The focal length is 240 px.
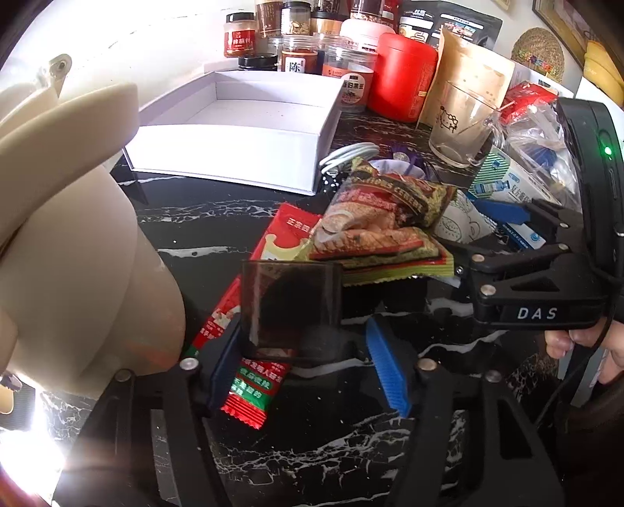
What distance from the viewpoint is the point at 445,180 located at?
0.973 ft

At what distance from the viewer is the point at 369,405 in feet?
0.435

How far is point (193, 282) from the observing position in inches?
6.87

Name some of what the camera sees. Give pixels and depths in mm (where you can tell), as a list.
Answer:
- small dark see-through plastic cup (290, 307)
- long red snack packet (249, 374): 128 mm

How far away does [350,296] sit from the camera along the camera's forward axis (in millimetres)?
180

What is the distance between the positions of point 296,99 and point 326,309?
42.6 centimetres

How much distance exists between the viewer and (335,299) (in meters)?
0.107

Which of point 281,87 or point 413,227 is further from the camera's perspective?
point 281,87

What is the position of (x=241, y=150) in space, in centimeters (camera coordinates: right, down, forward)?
(-6.9, -10.5, 22.4)

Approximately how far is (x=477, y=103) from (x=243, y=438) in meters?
0.440

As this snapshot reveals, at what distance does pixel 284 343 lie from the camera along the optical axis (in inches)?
3.99

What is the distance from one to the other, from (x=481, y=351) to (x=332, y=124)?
0.989 ft

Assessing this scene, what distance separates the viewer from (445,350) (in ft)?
0.514

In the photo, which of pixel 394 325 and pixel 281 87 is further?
pixel 281 87

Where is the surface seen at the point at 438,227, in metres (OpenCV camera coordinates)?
(0.093, -0.018, 0.153)

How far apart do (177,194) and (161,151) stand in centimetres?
6.6

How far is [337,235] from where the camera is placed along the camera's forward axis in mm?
136

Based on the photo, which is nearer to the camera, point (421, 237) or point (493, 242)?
point (421, 237)
